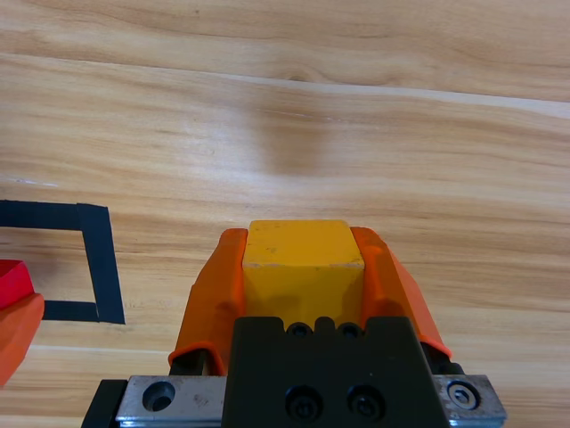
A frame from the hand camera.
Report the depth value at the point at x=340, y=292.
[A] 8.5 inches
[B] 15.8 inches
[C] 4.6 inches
[C] 4.6 inches
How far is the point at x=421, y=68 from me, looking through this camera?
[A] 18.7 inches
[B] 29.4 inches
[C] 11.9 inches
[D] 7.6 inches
[D] 7.6 inches
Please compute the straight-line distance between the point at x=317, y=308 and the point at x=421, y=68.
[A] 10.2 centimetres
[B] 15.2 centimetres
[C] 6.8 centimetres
[B] 15.2 centimetres
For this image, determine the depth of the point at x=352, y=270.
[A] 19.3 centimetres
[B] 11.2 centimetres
[B] 11.2 centimetres
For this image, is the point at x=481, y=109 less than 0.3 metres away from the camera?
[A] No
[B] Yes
[B] Yes
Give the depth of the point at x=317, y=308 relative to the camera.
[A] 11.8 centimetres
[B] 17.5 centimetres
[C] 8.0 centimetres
[A] 11.8 centimetres
